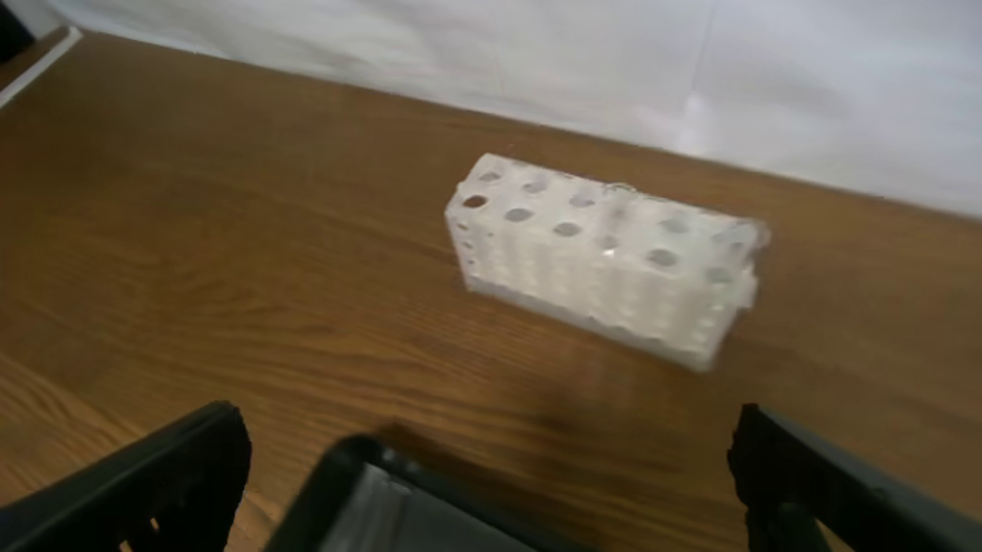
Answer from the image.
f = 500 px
How distant is the white perforated plastic test-tube rack at (603, 256) from the tray at (384, 491)?
(a) 7.6 in (b) 15.6 in (c) 32.2 in (d) 66.3 in
-> a
Length of the white perforated plastic test-tube rack?
(a) 8.7 in (b) 4.4 in
-> a
